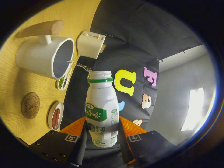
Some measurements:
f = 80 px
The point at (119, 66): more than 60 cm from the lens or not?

Yes

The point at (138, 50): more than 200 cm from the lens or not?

No

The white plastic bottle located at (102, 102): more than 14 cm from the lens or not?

No

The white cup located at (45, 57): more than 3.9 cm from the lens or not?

Yes

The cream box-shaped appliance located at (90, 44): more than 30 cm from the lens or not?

Yes

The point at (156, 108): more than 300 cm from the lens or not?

No

